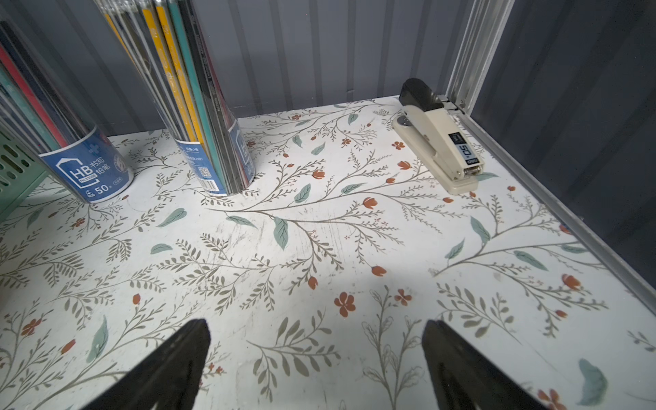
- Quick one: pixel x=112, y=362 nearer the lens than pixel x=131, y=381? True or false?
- false
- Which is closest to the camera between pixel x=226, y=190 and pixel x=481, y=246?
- pixel x=481, y=246
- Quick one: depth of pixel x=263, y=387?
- roughly 15.4 centimeters
